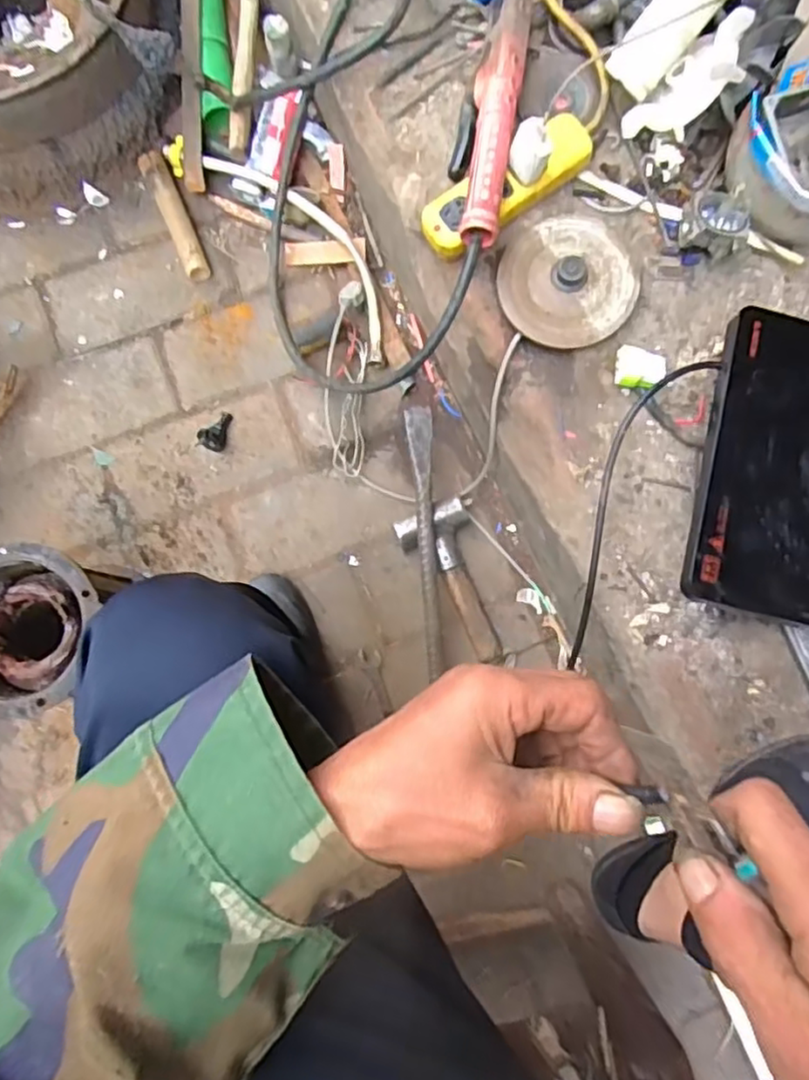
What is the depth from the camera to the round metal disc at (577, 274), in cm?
69.6
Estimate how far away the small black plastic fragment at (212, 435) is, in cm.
84.7
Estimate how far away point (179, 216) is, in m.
0.868
